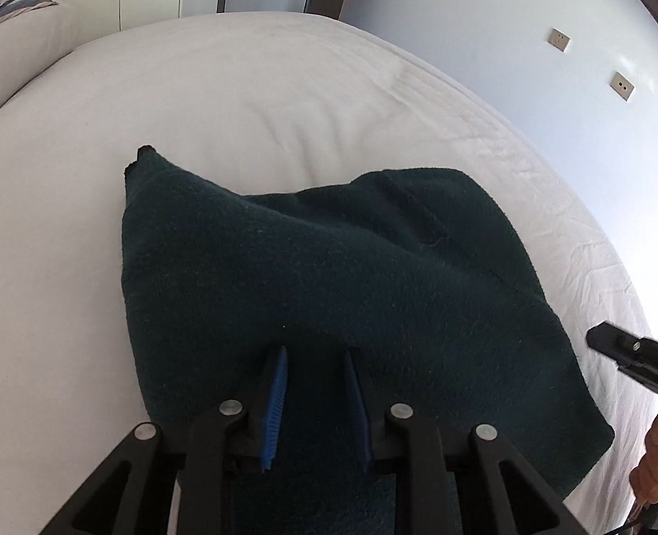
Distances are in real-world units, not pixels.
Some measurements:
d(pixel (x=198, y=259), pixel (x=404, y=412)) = 98 millimetres
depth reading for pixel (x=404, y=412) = 76 millimetres
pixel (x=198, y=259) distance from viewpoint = 114 millimetres
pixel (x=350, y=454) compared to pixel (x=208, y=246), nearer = Pixel (x=350, y=454)
